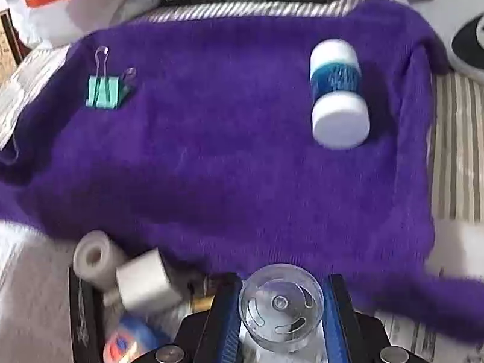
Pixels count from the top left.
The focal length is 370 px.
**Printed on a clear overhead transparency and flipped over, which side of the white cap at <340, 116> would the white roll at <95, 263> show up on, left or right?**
right

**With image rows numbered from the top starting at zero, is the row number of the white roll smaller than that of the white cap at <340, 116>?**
no

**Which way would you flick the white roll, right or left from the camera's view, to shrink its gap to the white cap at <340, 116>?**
right

